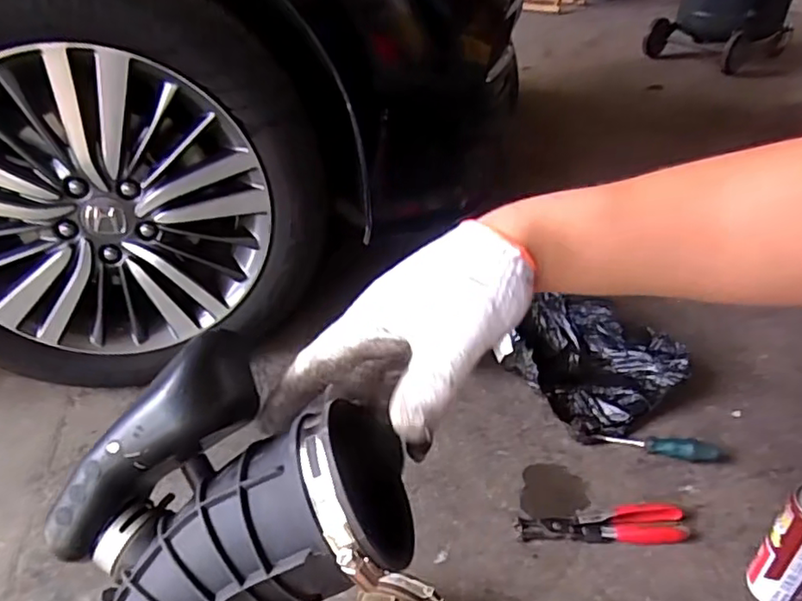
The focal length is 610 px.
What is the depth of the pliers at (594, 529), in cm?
77.8
